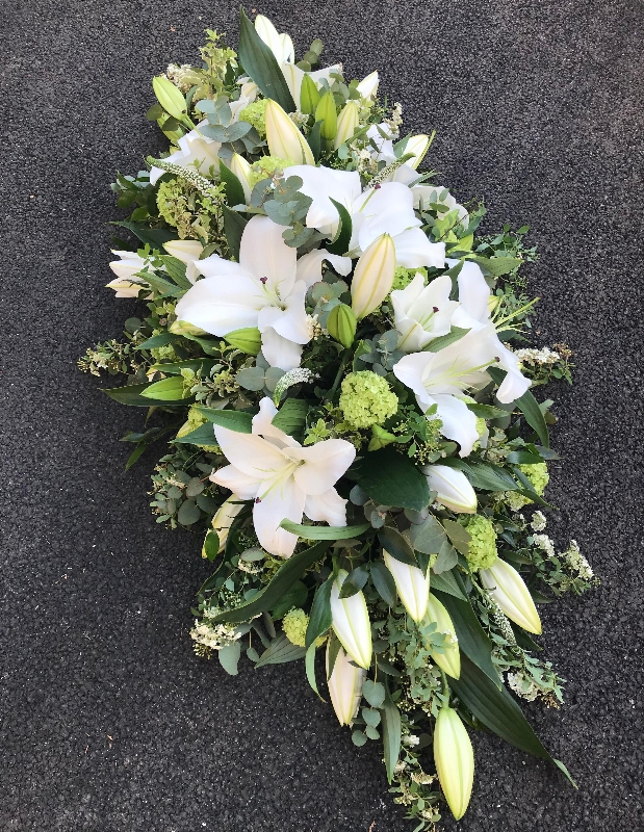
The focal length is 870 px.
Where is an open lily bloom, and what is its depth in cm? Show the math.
Pixel: (283, 478)
Edges: (214, 426), (345, 524)
Size in the image = sqrt((345 - 214)^2 + (524 - 426)^2) = 164 px
Real size ≈ 16.7 cm
Depth = focal length * real size / size in the image = 870 * 16.7 / 164 = 88.6 cm
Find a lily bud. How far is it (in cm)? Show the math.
Pixel: (454, 760)
Edges: (445, 706), (459, 820)
Size in the image = sqrt((459 - 445)^2 + (820 - 706)^2) = 115 px
Real size ≈ 13.1 cm
Depth = focal length * real size / size in the image = 870 * 13.1 / 115 = 99.1 cm
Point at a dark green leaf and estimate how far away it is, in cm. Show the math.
Pixel: (498, 711)
Edges: (461, 674), (573, 784)
Size in the image = sqrt((573 - 461)^2 + (784 - 674)^2) = 157 px
Real size ≈ 18.6 cm
Depth = focal length * real size / size in the image = 870 * 18.6 / 157 = 103.1 cm
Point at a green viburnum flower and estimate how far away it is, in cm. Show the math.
Pixel: (366, 399)
Edges: (345, 378), (385, 418)
Size in the image = sqrt((385 - 345)^2 + (418 - 378)^2) = 57 px
Real size ≈ 5.6 cm
Depth = focal length * real size / size in the image = 870 * 5.6 / 57 = 85.5 cm
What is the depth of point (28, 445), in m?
1.201
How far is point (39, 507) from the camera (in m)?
1.180
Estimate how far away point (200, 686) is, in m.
1.127
